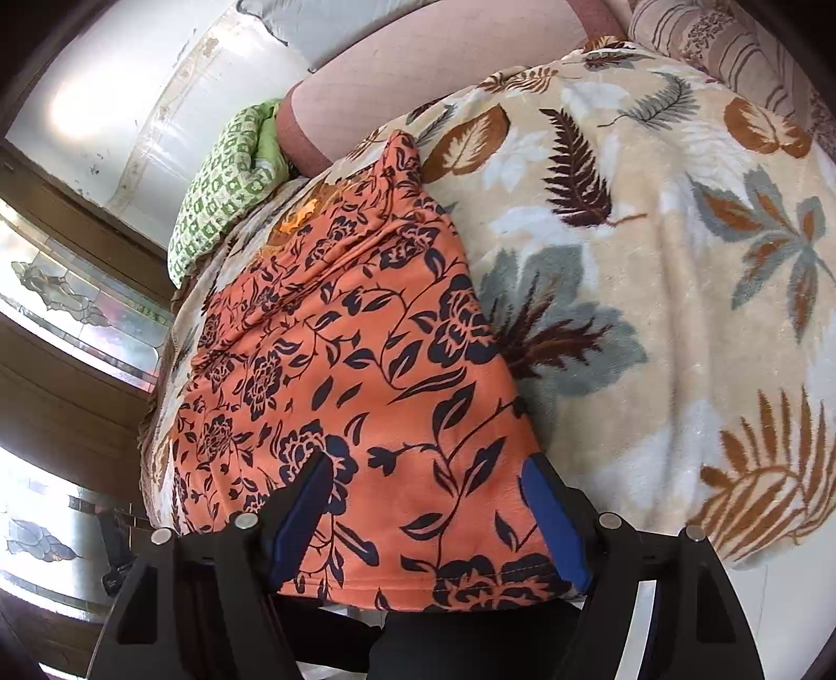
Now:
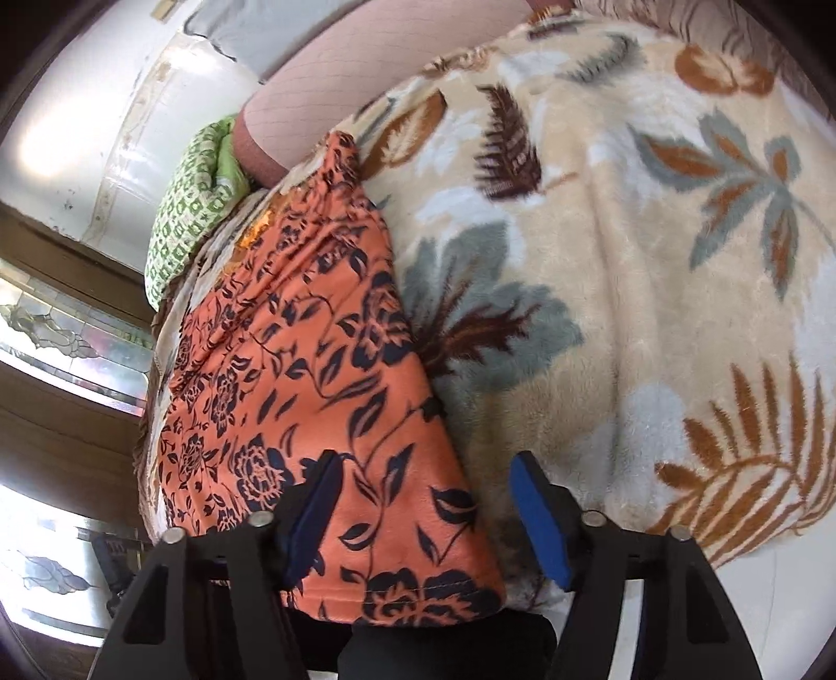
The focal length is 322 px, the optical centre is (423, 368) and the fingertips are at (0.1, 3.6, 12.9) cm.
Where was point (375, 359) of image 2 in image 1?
[457, 356]
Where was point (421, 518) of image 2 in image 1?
[502, 507]
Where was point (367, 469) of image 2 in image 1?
[452, 460]
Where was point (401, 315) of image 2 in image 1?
[483, 317]
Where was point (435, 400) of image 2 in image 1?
[520, 400]
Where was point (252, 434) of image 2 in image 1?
[304, 420]
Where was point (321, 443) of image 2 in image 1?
[395, 433]
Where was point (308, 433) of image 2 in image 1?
[379, 422]
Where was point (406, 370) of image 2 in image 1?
[495, 370]
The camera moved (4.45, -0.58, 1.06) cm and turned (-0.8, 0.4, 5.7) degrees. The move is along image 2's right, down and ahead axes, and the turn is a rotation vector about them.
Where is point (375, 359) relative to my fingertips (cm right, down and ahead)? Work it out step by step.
Match in image 1: (457, 356)
Lens distortion: small
Corrected for the turn = (457, 356) rotated by (0.8, -0.4, -5.7) degrees = (453, 348)
Parallax in x = 453 − 375 = 78 px
Pixels from centre = 453 − 423 = 30 px
Depth = (focal length × move right − pixels from centre × move ahead) ÷ parallax = (322 × 4.45 − 30 × 1.06) ÷ 78 = (1432.9 − 31.8) ÷ 78 = 1401.1 ÷ 78 = 18.0 cm
Right of the camera = (x − centre x) × depth ÷ focal length = (375 − 423) × 18.0 ÷ 322 = -2.7 cm
Down from the camera = (y − centre y) × depth ÷ focal length = (359 − 368) × 18.0 ÷ 322 = -0.5 cm
Offset = (right, down, depth) − fingertips = (-2.7, -0.5, 18.0) − (0.1, 3.6, 12.9) = (-2.8, -4.1, 5.1) cm
If I closed now, would that point be between the fingertips? no
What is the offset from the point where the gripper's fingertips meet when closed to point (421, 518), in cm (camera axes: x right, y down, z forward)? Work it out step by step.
Match in image 1: (502, 507)
Lens distortion: too large to triangulate
Depth ≈ 13.3 cm
Right of the camera ≈ -0.1 cm
Down from the camera ≈ 6.7 cm
Offset = (right, down, depth) − fingertips = (-0.1, 6.7, 13.3) − (0.1, 3.6, 12.9) = (-0.2, 3.1, 0.4) cm
If I closed now, would that point be between the fingertips? no
